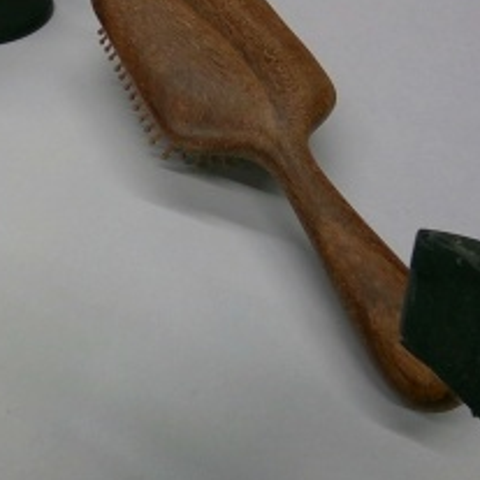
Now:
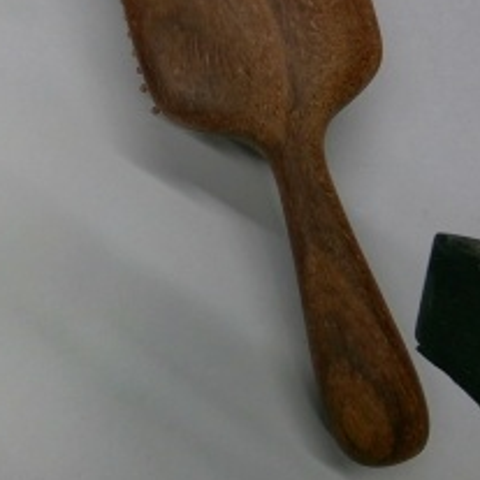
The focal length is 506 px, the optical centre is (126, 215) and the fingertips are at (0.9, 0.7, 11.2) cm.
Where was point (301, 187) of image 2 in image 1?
[299, 177]
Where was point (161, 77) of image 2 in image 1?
[169, 114]
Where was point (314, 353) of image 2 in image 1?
[348, 309]
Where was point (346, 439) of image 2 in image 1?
[405, 378]
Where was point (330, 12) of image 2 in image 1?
[289, 62]
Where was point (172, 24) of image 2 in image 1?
[173, 78]
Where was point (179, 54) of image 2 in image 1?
[182, 96]
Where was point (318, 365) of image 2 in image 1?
[356, 317]
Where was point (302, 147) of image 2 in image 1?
[293, 148]
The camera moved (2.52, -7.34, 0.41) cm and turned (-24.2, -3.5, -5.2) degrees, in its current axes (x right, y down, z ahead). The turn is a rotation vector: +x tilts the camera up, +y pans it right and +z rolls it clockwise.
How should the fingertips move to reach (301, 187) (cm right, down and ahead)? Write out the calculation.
In image 1: (299, 177)
Lens distortion: small
Corrected for the turn = (299, 177) rotated by (24.2, 3.5, 5.2) degrees = (374, -42)
Shift in y = -42 − 187 = -229 px
Pixels from centre = -42 − 215 = -257 px
Depth = (focal length × move down − pixels from centre × move ahead) ÷ shift = (506 × (-7.34) − (-257) × 0.41) ÷ (-229) = (-3714.04 − (-105.37)) ÷ (-229) = -3608.67 ÷ (-229) = 15.8 cm
Right of the camera = (x − centre x) × depth ÷ focal length = (301 − 126) × 15.8 ÷ 506 = 5.5 cm
Down from the camera = (y − centre y) × depth ÷ focal length = (187 − 215) × 15.8 ÷ 506 = -0.9 cm
From the fingertips = (right, down, depth) − fingertips = (5.5, -0.9, 15.8) − (0.9, 0.7, 11.2) = (4.6, -1.6, 4.6) cm
Is that point where the fingertips would close? no
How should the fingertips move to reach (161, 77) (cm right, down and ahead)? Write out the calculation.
In image 1: (169, 114)
Lens distortion: small
Corrected for the turn = (169, 114) rotated by (24.2, 3.5, 5.2) degrees = (235, -140)
Shift in y = -140 − 77 = -217 px
Pixels from centre = -140 − 215 = -355 px
Depth = (focal length × move down − pixels from centre × move ahead) ÷ shift = (506 × (-7.34) − (-355) × 0.41) ÷ (-217) = (-3714.04 − (-145.55)) ÷ (-217) = -3568.49 ÷ (-217) = 16.4 cm
Right of the camera = (x − centre x) × depth ÷ focal length = (161 − 126) × 16.4 ÷ 506 = 1.1 cm
Down from the camera = (y − centre y) × depth ÷ focal length = (77 − 215) × 16.4 ÷ 506 = -4.5 cm
From the fingertips = (right, down, depth) − fingertips = (1.1, -4.5, 16.4) − (0.9, 0.7, 11.2) = (0.2, -5.2, 5.2) cm
Is that point where the fingertips would close? no
